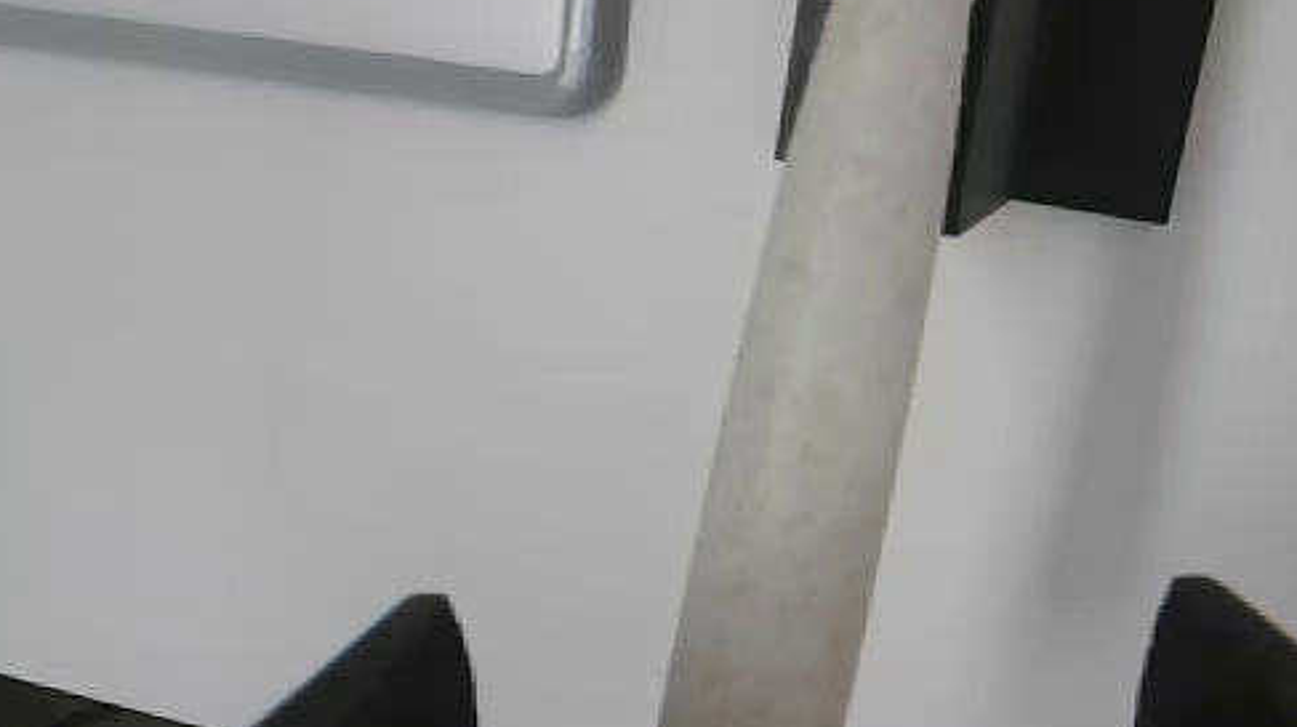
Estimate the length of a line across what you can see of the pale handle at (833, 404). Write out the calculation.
Physical span ≈ 1.8 cm
Opposite edges: (730, 383), (907, 420)
Span in the image = √((907 - 730)² + (420 - 383)²) = 181 px
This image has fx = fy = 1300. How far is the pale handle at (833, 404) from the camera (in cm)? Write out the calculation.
Distance = focal length · physical span / span in the image = 1300 · 1.8 / 181 = 12.9 cm
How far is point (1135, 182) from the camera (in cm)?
24.5
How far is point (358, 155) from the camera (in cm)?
28.1
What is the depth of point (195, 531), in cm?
31.1
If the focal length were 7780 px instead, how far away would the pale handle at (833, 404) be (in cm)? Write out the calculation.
Distance = focal length · physical span / span in the image = 7780 · 1.8 / 181 = 77.4 cm
